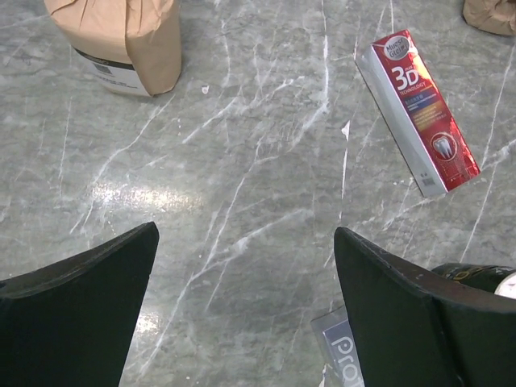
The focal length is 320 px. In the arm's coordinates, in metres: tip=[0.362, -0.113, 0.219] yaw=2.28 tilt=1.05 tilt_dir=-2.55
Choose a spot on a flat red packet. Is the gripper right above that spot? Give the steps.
Flat red packet: pixel (419, 113)
Going straight down, the gripper lands at: (213, 240)
Gap right in the picture ≈ 0.231 m
Gap up in the picture ≈ 0.151 m
Picture right, in the arm's axes = (cos(yaw), sin(yaw)) = (cos(2.28), sin(2.28)) = (-0.651, 0.759)
Picture up, in the arm's axes = (-sin(yaw), cos(yaw)) = (-0.759, -0.651)
Move = gap right * picture right + gap up * picture up = 0.231 * (-0.651, 0.759) + 0.151 * (-0.759, -0.651) = (-0.265, 0.077) m
Goal = tip + move = (0.362, -0.113) + (-0.265, 0.077) = (0.097, -0.036) m
Length of the move = sqrt((-0.265)^2 + 0.077^2) = 0.276 m
Lined up (within 0.02 m)? 0.276 >= 0.02, so no
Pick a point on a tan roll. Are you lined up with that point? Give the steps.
Tan roll: pixel (121, 40)
Going straight down, the gripper lands at: (213, 240)
Gap right in the picture ≈ -0.084 m
Gap up in the picture ≈ 0.149 m
Picture right, in the arm's axes = (cos(yaw), sin(yaw)) = (cos(2.28), sin(2.28)) = (-0.651, 0.759)
Picture up, in the arm's axes = (-sin(yaw), cos(yaw)) = (-0.759, -0.651)
Move = gap right * picture right + gap up * picture up = -0.084 * (-0.651, 0.759) + 0.149 * (-0.759, -0.651) = (-0.058, -0.161) m
Goal = tip + move = (0.362, -0.113) + (-0.058, -0.161) = (0.304, -0.274) m
Length of the move = sqrt((-0.058)^2 + (-0.161)^2) = 0.171 m
Lined up (within 0.02 m)? 0.171 >= 0.02, so no
